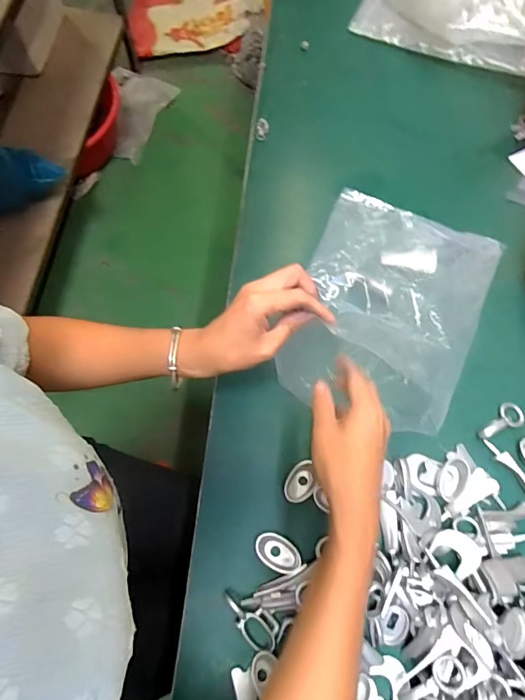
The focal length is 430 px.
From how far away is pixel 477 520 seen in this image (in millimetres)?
439

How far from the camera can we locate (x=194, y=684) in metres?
0.378

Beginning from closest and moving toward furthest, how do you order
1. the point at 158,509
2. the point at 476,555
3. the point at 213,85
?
1. the point at 476,555
2. the point at 158,509
3. the point at 213,85

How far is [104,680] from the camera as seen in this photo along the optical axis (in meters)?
0.247

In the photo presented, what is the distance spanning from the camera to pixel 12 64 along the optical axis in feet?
3.971

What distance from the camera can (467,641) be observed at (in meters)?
0.381

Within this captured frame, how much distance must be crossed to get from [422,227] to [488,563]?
379 millimetres

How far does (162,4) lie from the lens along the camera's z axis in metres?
1.666

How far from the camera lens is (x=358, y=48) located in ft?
2.200

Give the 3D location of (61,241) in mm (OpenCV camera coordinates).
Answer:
(-660, -352, 1372)

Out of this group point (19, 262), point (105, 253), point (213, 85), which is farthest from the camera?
point (213, 85)

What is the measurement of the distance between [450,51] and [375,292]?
420 mm

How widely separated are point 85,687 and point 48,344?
11.11 inches

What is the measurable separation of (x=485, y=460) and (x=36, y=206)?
1.199 meters

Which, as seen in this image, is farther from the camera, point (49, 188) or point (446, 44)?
point (49, 188)

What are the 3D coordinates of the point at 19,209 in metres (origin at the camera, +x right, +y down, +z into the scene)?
(-0.672, -0.387, 1.155)

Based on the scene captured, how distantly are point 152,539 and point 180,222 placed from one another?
105.1cm

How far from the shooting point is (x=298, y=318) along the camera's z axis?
382mm

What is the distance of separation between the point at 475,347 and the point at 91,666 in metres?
0.464

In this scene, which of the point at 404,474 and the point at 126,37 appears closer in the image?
the point at 404,474

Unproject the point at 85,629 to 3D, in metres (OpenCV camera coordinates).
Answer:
(-0.102, 0.162, 0.242)

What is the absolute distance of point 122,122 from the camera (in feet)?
4.962

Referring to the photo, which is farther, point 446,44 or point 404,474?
point 446,44
